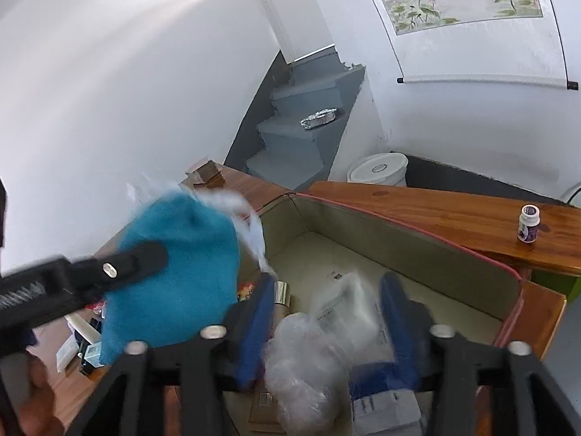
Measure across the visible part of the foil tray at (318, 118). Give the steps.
True size ≈ 20.4 cm
Edge pixels: (301, 126), (338, 111)
Size in the image = √((338 - 301)² + (126 - 111)²) = 40 px
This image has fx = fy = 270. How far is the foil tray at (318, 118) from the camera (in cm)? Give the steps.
Distance from the camera = focal length × true size / size in the image = 270 × 20.4 / 40 = 137.7 cm
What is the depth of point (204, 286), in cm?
14.1
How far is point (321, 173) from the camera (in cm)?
142.8
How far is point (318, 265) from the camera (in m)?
0.258
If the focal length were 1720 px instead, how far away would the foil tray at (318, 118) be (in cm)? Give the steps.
Distance from the camera = focal length × true size / size in the image = 1720 × 20.4 / 40 = 877.2 cm
